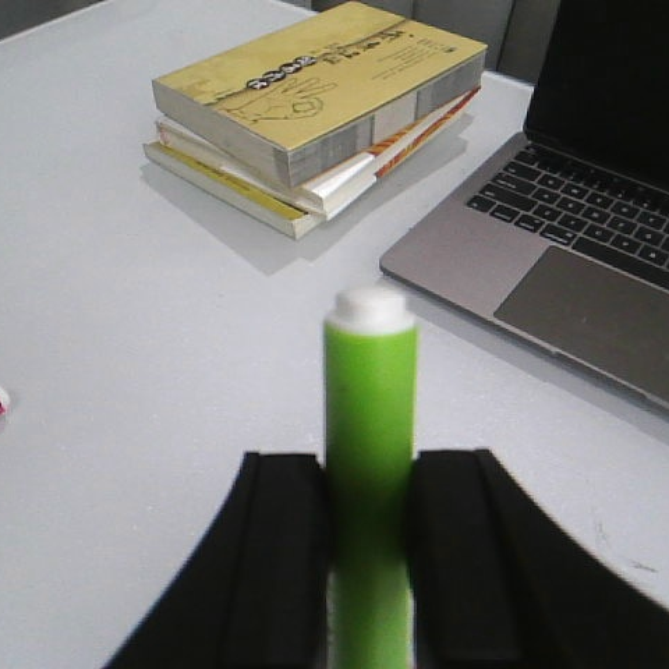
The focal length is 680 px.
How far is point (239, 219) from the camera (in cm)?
48.5
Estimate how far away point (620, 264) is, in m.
0.449
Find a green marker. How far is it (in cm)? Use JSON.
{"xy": [368, 331], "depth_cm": 10.0}
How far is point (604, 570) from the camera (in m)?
0.083
